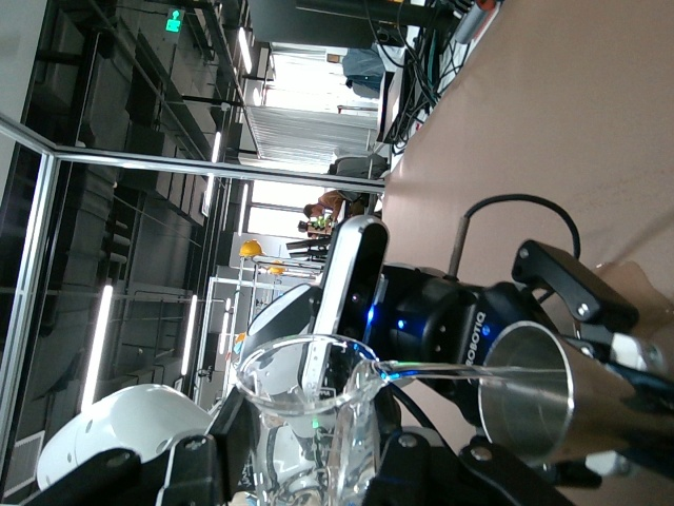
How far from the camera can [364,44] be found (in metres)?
1.05

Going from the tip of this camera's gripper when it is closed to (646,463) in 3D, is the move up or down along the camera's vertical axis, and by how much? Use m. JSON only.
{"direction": "down", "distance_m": 0.032}

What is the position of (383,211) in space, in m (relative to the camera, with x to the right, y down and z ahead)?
(0.151, -0.148, 1.393)

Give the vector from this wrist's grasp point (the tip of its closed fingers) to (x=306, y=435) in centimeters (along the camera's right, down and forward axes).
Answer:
(0.0, 0.1, -2.8)

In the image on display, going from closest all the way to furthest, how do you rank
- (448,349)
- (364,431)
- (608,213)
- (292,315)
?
(364,431) → (448,349) → (292,315) → (608,213)

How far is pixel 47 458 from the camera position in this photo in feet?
1.50

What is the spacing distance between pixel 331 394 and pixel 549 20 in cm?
47.2

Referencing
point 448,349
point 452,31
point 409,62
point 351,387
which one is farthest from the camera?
point 409,62

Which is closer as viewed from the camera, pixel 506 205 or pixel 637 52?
pixel 637 52

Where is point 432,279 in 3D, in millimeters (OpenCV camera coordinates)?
(63, 17, 278)

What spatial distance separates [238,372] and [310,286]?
0.461 feet

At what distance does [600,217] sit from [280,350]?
293 mm

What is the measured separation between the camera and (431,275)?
0.29 metres

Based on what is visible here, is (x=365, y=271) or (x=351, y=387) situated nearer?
(x=351, y=387)

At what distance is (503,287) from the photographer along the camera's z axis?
0.774 ft

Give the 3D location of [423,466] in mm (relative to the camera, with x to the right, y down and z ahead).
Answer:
(21, 54, 103)

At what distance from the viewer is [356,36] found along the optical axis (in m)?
1.02

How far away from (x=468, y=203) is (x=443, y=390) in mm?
432

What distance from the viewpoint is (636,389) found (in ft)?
0.57

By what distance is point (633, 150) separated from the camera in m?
0.30

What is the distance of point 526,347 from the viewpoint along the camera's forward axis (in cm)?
19.3

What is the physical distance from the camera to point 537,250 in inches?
9.09

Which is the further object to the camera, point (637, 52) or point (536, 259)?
point (637, 52)

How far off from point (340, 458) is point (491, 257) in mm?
437

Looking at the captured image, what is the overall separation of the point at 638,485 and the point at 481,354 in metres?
0.15

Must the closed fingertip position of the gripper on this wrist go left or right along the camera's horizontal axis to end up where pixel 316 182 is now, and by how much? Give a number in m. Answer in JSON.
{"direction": "left", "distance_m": 0.070}

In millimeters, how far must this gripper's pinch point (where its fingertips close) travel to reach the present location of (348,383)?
16
